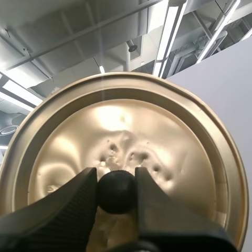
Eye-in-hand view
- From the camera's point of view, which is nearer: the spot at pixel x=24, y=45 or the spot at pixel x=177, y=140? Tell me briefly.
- The spot at pixel x=177, y=140 is closer to the camera.
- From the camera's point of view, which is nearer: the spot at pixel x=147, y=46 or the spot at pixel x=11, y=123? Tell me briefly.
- The spot at pixel x=11, y=123 is closer to the camera.
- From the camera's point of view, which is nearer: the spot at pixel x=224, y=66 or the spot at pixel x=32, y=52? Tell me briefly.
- The spot at pixel x=224, y=66 is closer to the camera.
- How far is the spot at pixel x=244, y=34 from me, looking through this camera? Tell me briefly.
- That's 3.30 m.
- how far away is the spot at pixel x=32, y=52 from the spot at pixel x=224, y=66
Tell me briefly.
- I'd say 1.68 m.
